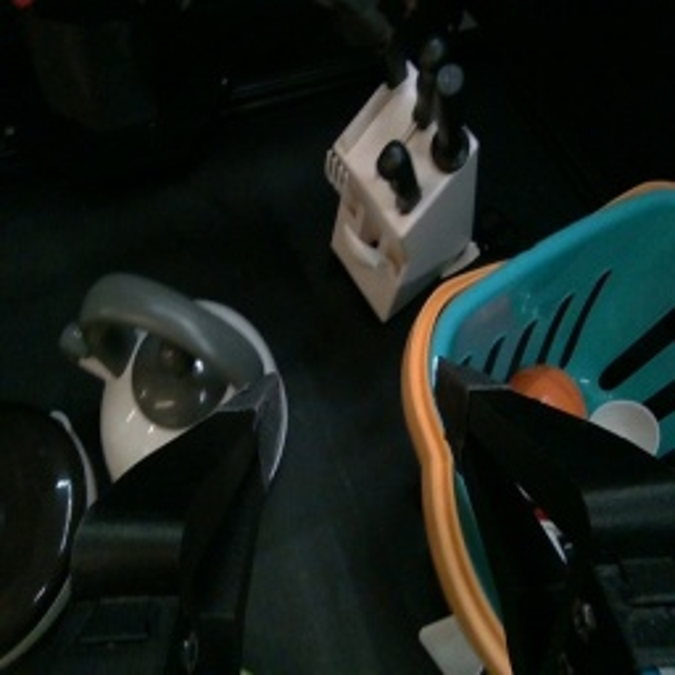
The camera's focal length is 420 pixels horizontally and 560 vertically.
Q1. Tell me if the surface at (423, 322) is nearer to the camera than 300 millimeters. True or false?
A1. True.

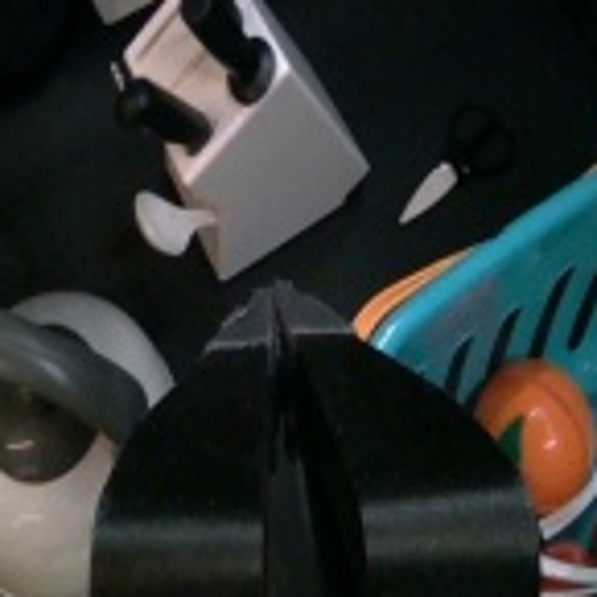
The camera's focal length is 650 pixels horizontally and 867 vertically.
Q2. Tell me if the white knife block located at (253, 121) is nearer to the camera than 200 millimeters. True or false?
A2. False.

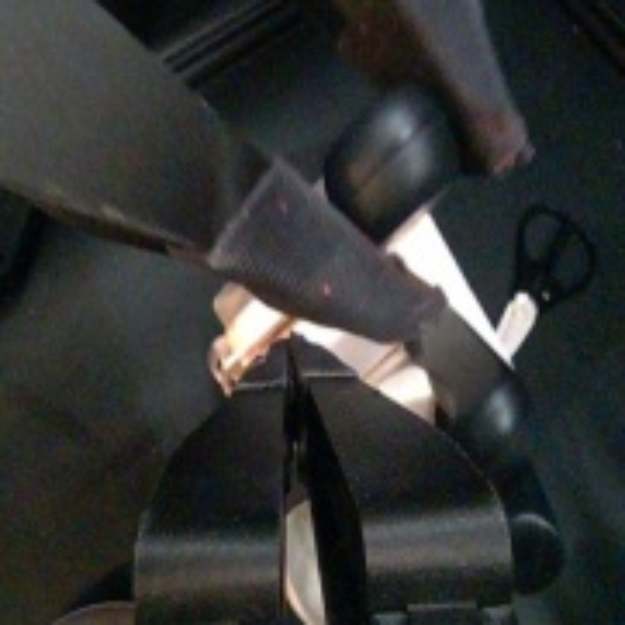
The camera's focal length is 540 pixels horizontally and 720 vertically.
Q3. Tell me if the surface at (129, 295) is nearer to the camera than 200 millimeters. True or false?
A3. False.

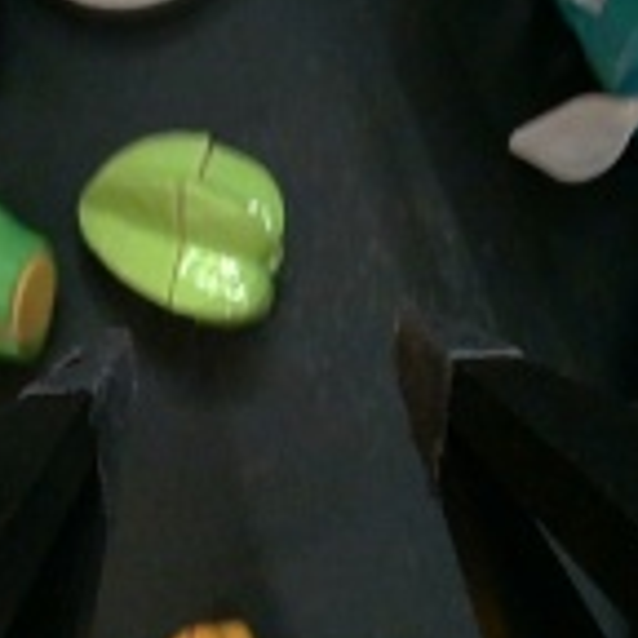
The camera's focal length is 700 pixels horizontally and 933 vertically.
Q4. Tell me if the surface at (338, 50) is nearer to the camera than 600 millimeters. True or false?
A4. True.

